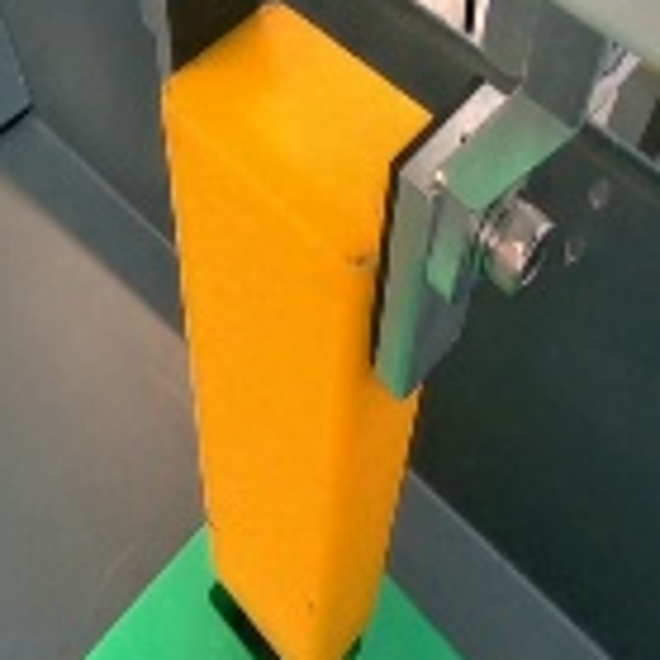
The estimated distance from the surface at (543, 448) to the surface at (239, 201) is 23.0 cm.
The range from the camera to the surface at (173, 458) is 35.9 cm.
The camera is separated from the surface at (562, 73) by 10.2 cm.
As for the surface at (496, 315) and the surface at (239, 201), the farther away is the surface at (496, 315).
